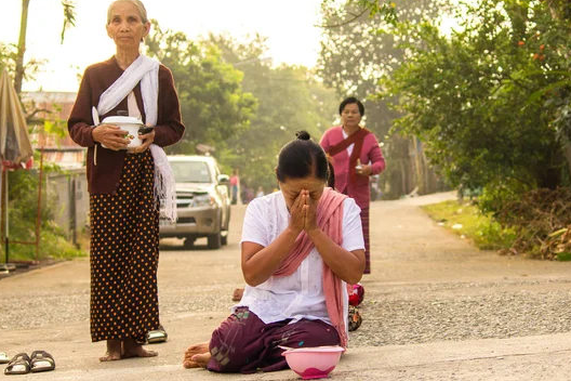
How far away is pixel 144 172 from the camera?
6.73 metres

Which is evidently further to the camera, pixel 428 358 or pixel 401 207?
pixel 401 207

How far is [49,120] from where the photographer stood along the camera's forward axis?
20.9 metres

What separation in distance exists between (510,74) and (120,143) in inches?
446

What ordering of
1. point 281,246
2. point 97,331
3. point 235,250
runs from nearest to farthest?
point 281,246 < point 97,331 < point 235,250

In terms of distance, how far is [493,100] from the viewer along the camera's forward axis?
17106mm

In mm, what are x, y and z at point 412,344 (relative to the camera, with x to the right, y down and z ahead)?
(714, 865, 6513)

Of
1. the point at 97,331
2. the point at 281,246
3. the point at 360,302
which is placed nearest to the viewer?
the point at 281,246

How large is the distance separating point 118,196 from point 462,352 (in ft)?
7.10

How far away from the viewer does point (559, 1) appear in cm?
1574

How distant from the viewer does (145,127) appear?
21.7 feet

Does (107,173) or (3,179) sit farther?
(3,179)

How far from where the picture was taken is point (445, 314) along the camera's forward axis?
828 cm

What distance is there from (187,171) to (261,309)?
18064 millimetres

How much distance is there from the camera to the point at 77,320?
9937 mm

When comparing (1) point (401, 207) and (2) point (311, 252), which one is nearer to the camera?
(2) point (311, 252)

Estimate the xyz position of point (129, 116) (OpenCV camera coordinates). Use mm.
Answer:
(-912, -432, 6755)

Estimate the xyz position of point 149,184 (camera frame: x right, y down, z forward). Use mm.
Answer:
(-790, -35, 6736)

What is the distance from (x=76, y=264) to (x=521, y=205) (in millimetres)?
7113

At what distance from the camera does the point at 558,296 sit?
923 centimetres

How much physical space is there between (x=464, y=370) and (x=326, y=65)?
54357 millimetres

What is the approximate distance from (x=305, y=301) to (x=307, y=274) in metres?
0.14

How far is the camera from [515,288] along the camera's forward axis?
10.4 m
